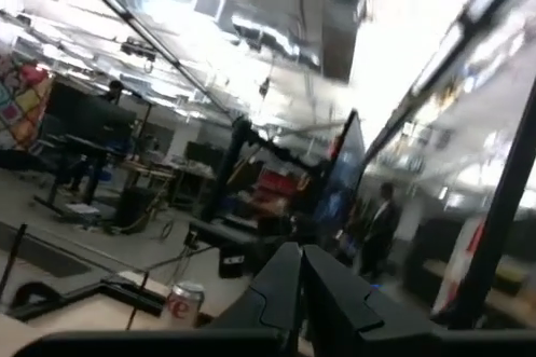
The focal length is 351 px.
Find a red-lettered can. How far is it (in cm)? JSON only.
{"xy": [182, 300], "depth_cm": 61.7}
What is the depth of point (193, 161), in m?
5.207
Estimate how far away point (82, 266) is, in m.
2.950
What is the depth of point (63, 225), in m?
3.802
